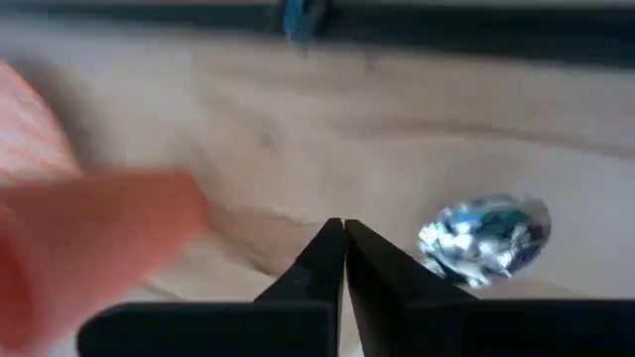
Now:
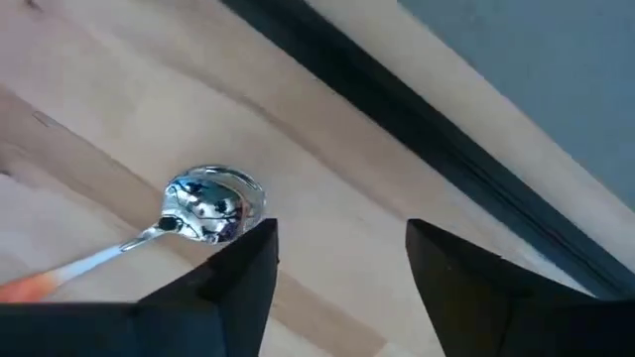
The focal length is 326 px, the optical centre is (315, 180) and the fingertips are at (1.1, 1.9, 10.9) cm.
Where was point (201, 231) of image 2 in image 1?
[482, 274]
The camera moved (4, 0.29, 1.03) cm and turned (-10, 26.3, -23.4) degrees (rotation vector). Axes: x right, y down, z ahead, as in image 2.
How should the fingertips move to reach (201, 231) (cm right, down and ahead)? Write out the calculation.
Same point in image 1: (482, 274)
Lens distortion: small
Corrected for the turn = (482, 274) rotated by (10, -26.3, 23.4) degrees = (288, 232)
Disparity in x = 288 - 201 = 87 px
Pixels from centre = 288 - 315 = -27 px
Depth = (focal length * move right - pixels from centre * move ahead) / disparity = (326 * 4 - (-27) * 1.03) / 87 = (1304 - (-27.81)) / 87 = 1331.81 / 87 = 15.3 cm
Right of the camera = (x - centre x) * depth / focal length = (201 - 315) * 15.3 / 326 = -5.4 cm
Down from the camera = (y - centre y) * depth / focal length = (231 - 180) * 15.3 / 326 = 2.4 cm
Offset = (right, down, depth) - fingertips = (-5.4, 2.4, 15.3) - (1.1, 1.9, 10.9) = (-6.5, 0.5, 4.4) cm
If I closed now, would that point be between the fingertips? no
